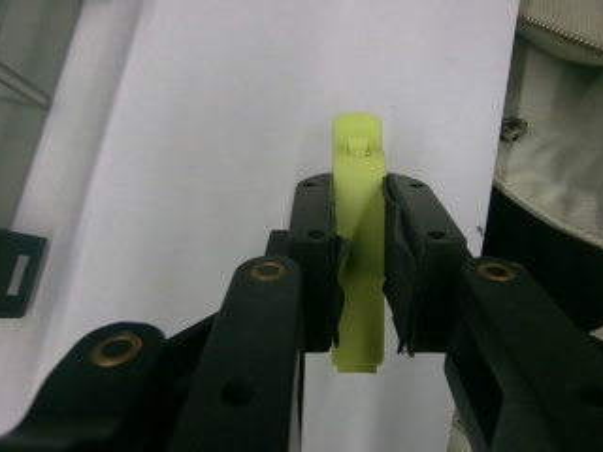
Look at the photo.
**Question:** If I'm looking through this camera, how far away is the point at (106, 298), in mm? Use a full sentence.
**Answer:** The distance between the camera and the point at (106, 298) comes out to 144 mm.

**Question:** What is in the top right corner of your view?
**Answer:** It is a piece of beige fabric with a zip, perhaps part of a bag or garment.

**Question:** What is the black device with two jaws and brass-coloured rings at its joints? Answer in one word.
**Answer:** Gripper

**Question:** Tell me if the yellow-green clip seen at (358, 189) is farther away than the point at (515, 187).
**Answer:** no

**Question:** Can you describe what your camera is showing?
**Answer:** A black two-fingered gripper is holding a long yellow-green plastic piece over a plain white surface, with beige fabric with a zip off to the right.

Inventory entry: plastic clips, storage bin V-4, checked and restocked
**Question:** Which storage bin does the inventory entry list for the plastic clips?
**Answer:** The plastic clips are listed in storage bin V-4.

